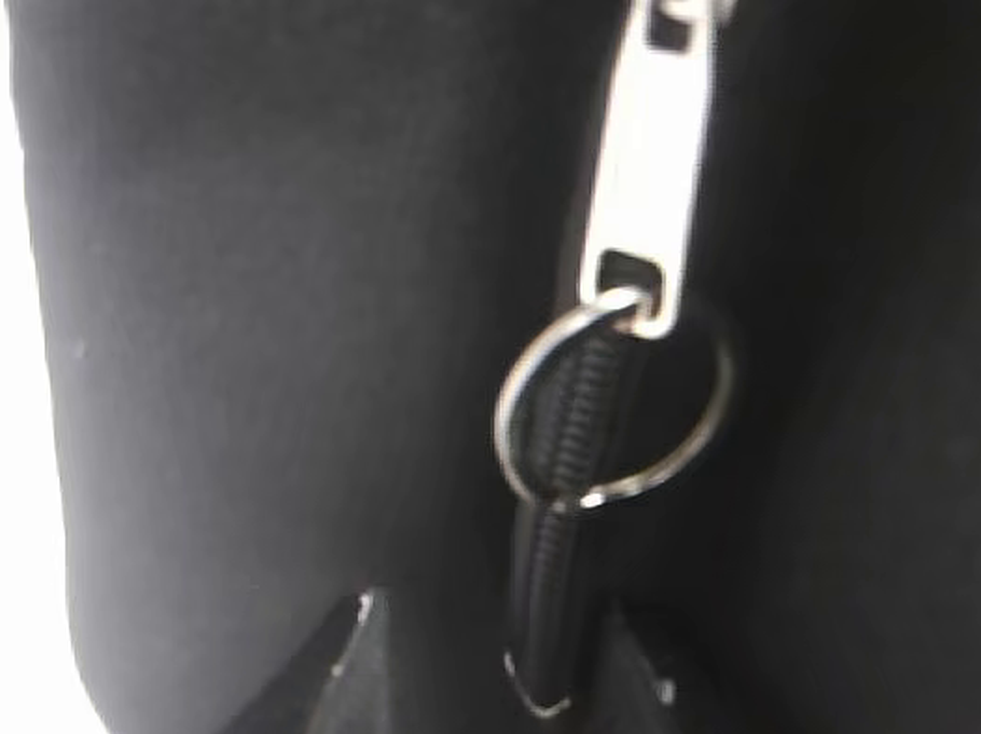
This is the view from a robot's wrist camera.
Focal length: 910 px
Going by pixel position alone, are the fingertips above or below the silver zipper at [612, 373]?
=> In the frame, the fingertips are below the silver zipper at [612, 373].
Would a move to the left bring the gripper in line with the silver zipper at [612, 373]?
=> No.
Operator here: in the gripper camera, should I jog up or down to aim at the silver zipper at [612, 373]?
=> Up, in the camera frame.
